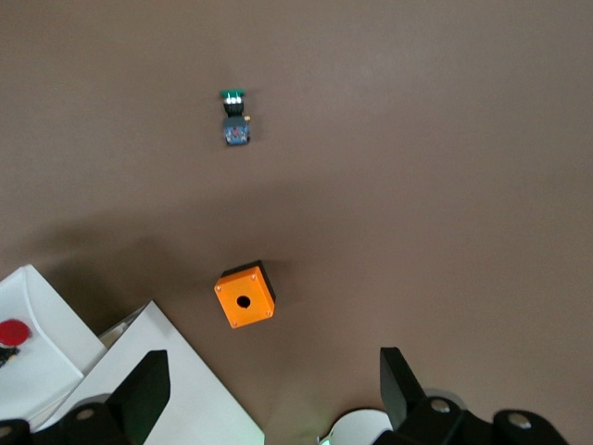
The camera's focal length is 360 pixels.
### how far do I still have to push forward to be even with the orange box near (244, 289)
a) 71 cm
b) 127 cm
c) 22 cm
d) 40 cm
d)

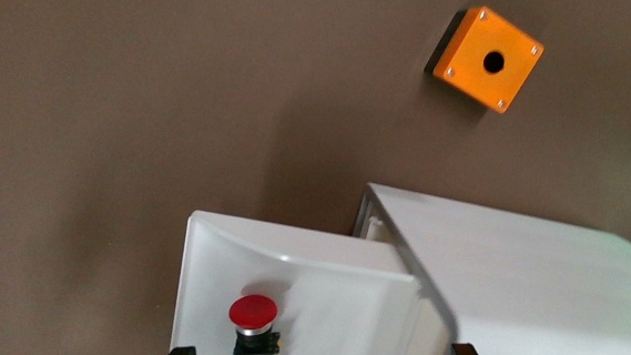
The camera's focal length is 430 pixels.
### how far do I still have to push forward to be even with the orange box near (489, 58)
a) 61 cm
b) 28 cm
b)

